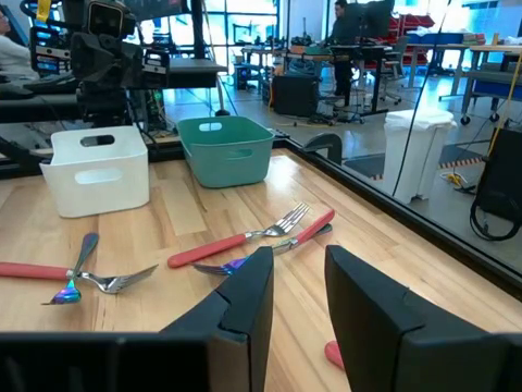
Where would you grab the white bin seen at (96,174), its left or right side, to pull it out toward the nearest side edge of the image?
a: left b: right
a
Would the white bin seen at (96,174) sit on the left once the photo is rotated through 180 degrees?
a: no b: yes
a
